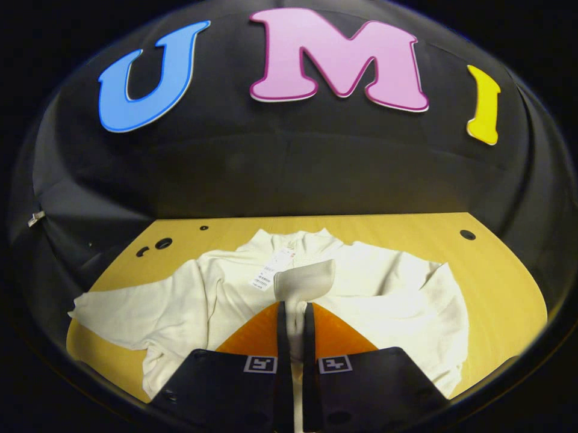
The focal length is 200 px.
Input: Estimate the camera's range to the garment at x=389, y=300.
A: 43 cm
B: 80 cm
C: 23 cm
D: 148 cm
Output: C
Input: Give me the direct distance from the garment at x=389, y=300 to pixel x=341, y=280.
A: 10 cm
B: 5 cm
Output: A
Input: Give the depth of pixel x=341, y=280 relative to the camera.
A: 14 cm
B: 31 cm
C: 21 cm
D: 9 cm
Output: B
Input: depth from camera for pixel x=430, y=132
A: 15 cm
B: 31 cm
Output: B
Input: Estimate the camera's range to pixel x=405, y=196.
A: 22 cm
B: 45 cm
Output: B
